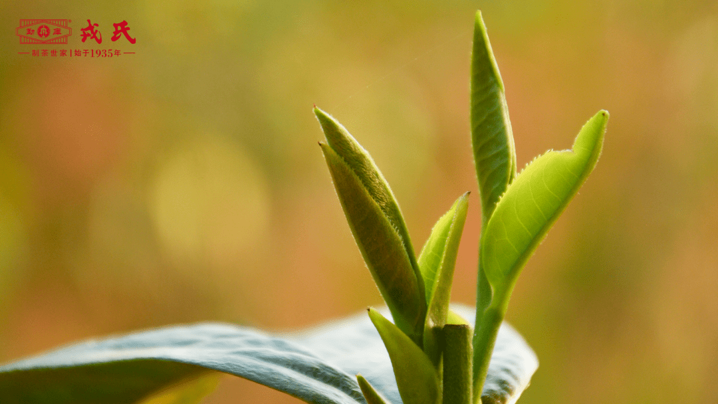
Can I get the width of the young green tea leaf at (377, 226) (centimetres)? Number only.
0.5
Determine the distance from the young green tea leaf at (377, 226) to the pale green leaf underside at (490, 123). Measure in centimetres. Number only.
1.8
Could you tell me the width of the pale green leaf underside at (490, 123) (centimetres)? Number only.
0.4
